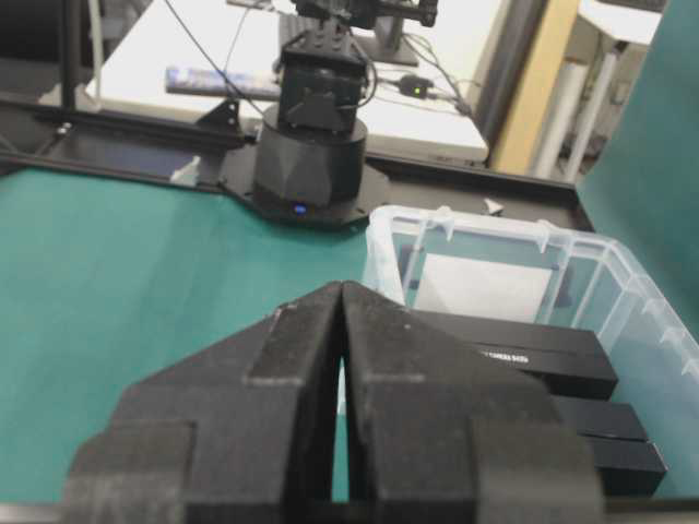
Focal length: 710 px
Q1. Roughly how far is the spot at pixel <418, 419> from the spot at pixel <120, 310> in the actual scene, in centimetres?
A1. approx 57.1 centimeters

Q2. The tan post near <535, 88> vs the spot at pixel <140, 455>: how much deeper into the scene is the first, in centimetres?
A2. Depth difference is 226.6 centimeters.

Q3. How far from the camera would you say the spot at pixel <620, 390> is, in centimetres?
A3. 47.0 centimeters, roughly.

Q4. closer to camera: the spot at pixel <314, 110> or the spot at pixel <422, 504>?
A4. Looks like the spot at pixel <422, 504>.

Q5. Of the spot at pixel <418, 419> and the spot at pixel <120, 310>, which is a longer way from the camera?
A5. Probably the spot at pixel <120, 310>.

